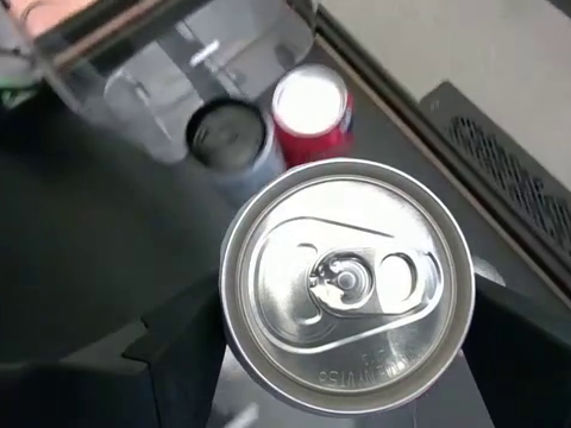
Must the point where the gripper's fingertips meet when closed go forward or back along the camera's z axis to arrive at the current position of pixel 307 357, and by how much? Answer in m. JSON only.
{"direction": "back", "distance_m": 0.027}

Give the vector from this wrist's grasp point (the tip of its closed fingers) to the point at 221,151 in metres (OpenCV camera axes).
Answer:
(-0.057, -0.059, 0.138)

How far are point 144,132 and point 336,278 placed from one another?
16.12 inches

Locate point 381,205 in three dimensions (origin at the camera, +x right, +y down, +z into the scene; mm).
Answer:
(23, -2, 90)

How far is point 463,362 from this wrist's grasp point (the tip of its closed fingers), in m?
0.286

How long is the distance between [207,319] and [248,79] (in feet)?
1.306

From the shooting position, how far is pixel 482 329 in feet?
0.283

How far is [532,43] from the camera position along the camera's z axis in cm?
134.9

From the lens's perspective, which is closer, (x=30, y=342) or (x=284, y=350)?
(x=284, y=350)

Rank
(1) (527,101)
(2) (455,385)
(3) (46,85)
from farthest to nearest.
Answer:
1. (1) (527,101)
2. (3) (46,85)
3. (2) (455,385)

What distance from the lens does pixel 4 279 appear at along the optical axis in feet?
1.371

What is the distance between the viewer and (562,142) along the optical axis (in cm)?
122.6

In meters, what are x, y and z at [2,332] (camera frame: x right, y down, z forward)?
(-0.284, 0.120, 0.402)

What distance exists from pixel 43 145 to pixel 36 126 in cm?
2.9

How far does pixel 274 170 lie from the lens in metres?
0.265

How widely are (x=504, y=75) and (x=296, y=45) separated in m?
1.215

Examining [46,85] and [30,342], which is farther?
[46,85]

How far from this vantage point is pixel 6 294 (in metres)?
0.413

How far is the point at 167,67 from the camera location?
1.514 feet

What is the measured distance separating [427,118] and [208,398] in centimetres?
36.3

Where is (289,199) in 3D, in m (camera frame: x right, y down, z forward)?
(0.001, -0.003, 0.090)

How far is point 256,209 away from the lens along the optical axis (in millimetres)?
90

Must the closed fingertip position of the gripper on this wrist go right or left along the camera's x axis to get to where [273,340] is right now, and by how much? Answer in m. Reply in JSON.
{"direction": "left", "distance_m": 0.020}

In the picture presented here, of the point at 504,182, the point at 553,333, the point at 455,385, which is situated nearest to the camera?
the point at 553,333

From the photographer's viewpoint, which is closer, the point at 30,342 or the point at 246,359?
the point at 246,359

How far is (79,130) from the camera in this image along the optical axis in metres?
0.457

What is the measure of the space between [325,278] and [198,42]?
0.454m
